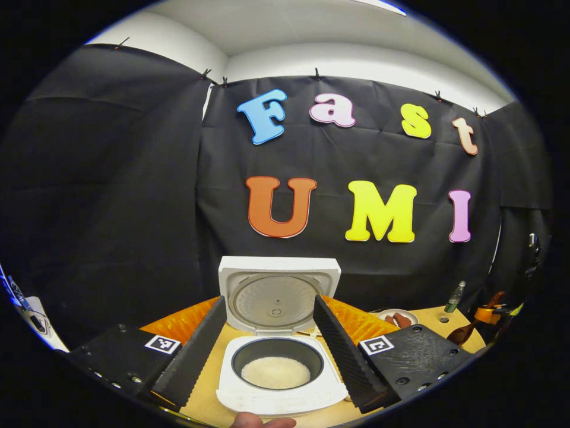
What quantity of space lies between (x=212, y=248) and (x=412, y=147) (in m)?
1.100

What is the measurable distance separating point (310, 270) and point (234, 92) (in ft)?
3.434

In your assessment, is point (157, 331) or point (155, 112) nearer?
point (157, 331)

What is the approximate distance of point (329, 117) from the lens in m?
0.749

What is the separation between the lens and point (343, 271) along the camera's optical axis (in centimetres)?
76.5

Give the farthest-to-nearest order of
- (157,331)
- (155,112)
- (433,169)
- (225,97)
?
(225,97)
(433,169)
(155,112)
(157,331)

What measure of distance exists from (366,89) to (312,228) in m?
0.842

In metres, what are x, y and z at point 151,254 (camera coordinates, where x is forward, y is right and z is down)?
(0.608, -0.536, 0.185)

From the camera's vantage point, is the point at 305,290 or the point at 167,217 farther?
the point at 167,217

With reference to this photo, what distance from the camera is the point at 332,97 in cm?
73.0

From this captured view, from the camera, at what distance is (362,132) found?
73.5 cm

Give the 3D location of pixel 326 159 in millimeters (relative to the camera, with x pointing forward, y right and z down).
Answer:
(780, 183, -271)

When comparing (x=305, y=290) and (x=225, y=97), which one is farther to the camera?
(x=225, y=97)

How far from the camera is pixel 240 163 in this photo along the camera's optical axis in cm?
83.2

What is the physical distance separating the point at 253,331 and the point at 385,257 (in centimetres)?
64.7

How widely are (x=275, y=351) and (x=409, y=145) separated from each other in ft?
3.294

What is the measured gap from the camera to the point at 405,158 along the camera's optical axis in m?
0.703

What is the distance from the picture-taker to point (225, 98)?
818 mm

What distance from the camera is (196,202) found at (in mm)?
829

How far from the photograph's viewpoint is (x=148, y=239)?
1.970 ft

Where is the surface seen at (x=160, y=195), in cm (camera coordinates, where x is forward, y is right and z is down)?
(64.4, -50.4, -8.8)

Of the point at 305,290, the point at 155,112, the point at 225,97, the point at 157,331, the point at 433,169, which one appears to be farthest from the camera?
the point at 225,97

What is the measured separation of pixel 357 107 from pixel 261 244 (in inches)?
33.80
